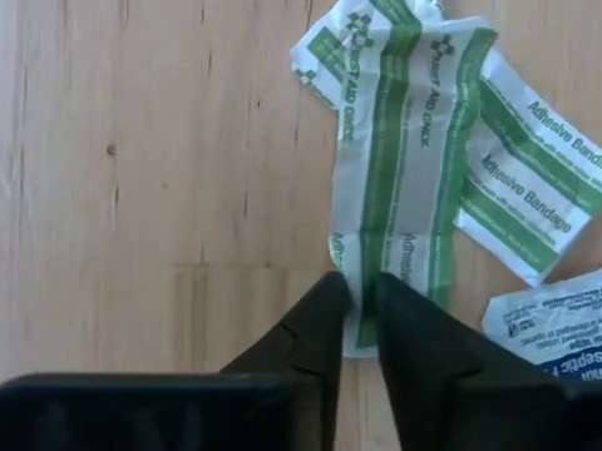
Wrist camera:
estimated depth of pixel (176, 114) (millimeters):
109
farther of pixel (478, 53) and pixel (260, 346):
pixel (478, 53)
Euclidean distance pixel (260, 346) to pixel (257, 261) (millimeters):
46
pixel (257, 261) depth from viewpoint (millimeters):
112
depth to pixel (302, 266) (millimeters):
112
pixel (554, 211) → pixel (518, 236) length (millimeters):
11
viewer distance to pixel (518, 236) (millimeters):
104
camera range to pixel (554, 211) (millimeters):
102
